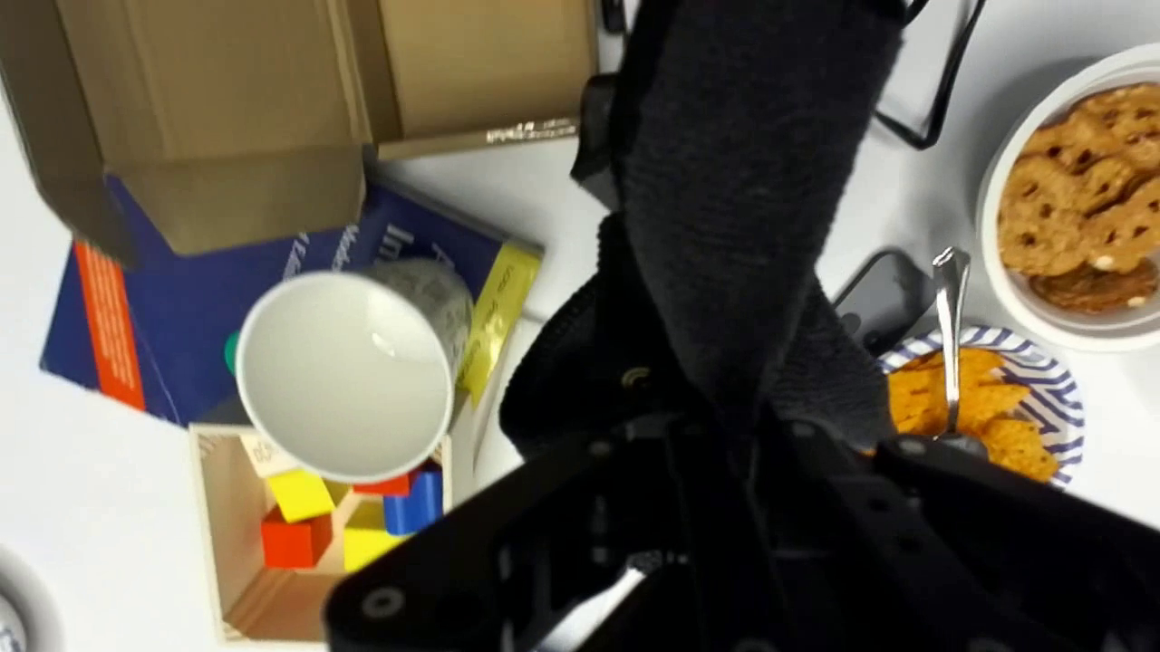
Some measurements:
the dark grey towel vs the brown box located at x=219, y=100 nearer	dark grey towel
the white cup located at x=352, y=340 est. width (inches)	3.4
